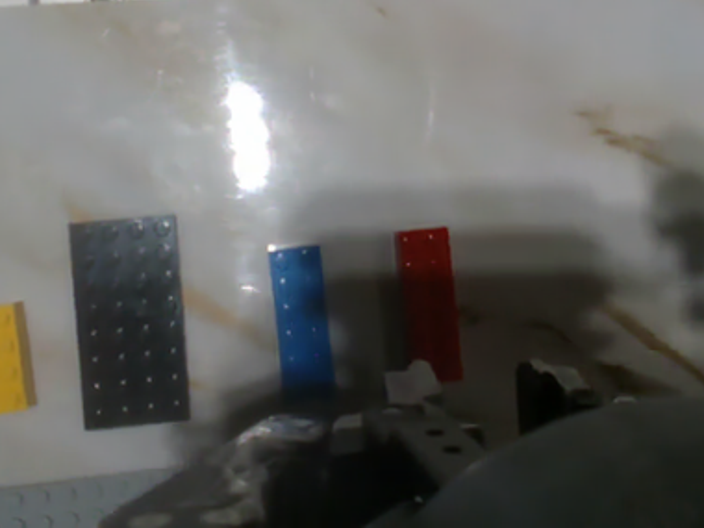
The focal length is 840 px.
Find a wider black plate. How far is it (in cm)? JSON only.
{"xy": [128, 321], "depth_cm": 26.0}
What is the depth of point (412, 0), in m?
0.268
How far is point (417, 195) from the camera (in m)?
0.268
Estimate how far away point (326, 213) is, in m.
0.266
